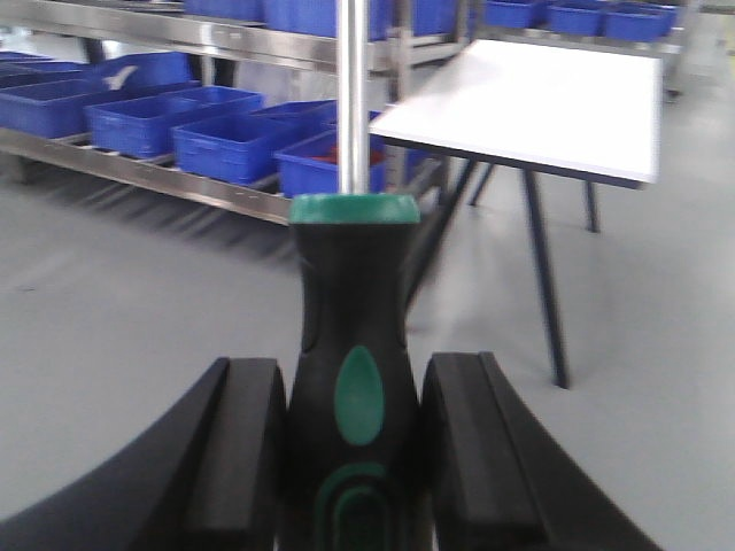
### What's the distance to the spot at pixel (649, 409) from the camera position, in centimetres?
159.1 centimetres

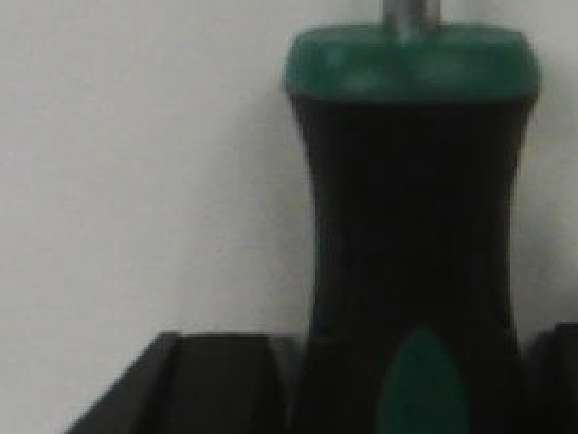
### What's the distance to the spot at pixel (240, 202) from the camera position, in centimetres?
12.5 centimetres

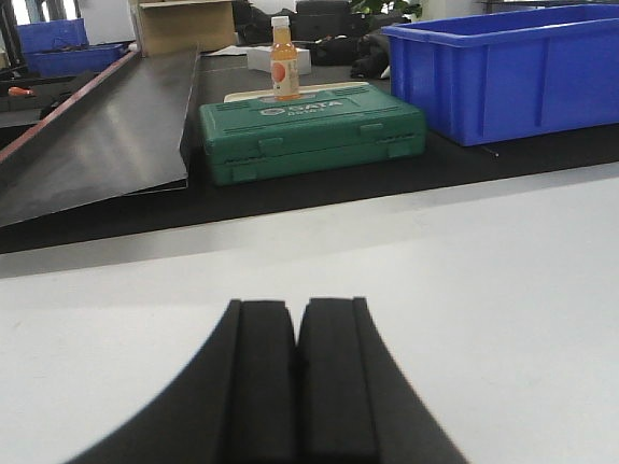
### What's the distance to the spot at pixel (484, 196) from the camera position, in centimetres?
77.1 centimetres

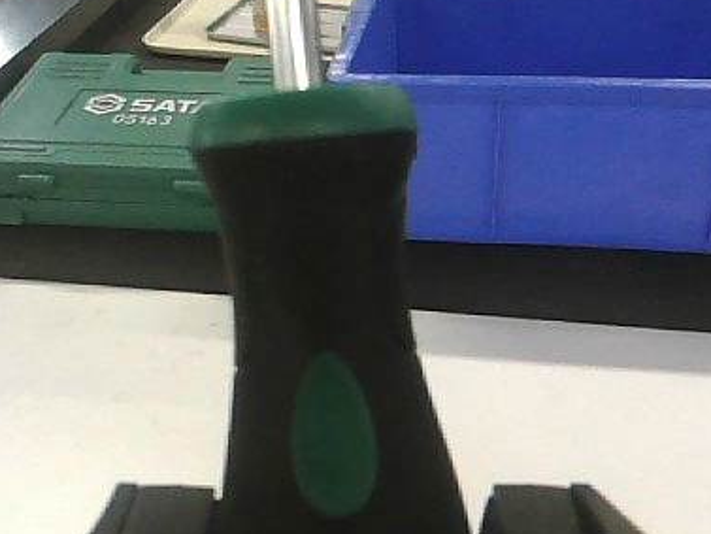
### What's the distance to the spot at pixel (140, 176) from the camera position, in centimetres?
89.0 centimetres

